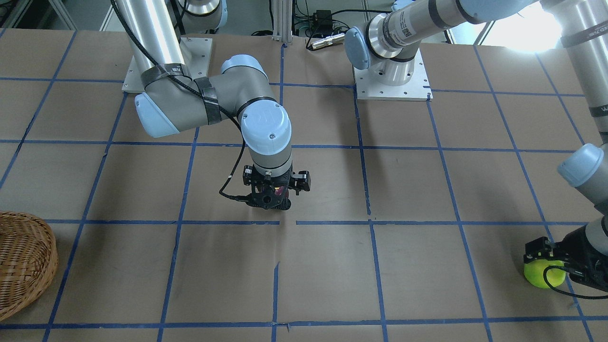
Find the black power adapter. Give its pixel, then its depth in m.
(321, 21), 2.286 m
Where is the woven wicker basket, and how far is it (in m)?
(29, 253), 0.768 m
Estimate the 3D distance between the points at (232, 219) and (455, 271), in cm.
56.8
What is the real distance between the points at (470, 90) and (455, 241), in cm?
54.8
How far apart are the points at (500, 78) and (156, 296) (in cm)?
125.6
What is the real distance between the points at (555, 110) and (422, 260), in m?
0.731
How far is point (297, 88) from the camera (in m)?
1.088
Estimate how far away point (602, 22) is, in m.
0.578
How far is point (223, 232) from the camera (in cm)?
83.3
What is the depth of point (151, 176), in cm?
90.3
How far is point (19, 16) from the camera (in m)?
2.304
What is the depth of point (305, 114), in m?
1.035
